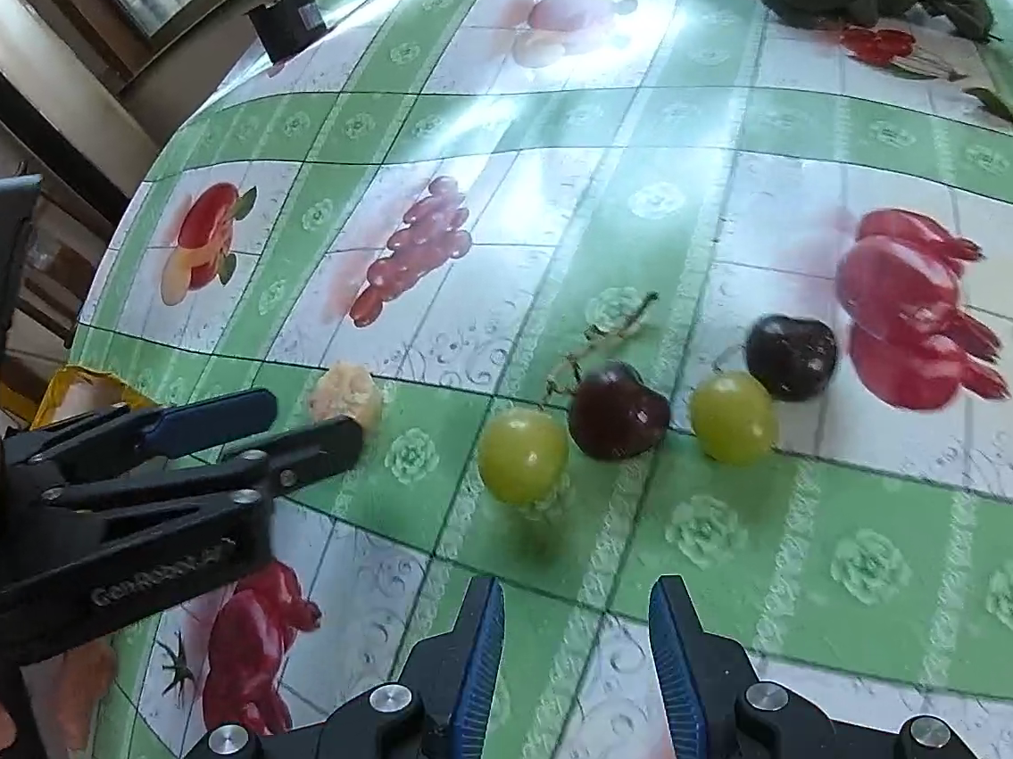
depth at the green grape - 0.155 m.
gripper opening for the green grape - 0.026 m.
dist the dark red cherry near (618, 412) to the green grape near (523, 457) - 0.030 m.
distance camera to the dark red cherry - 0.151 m.
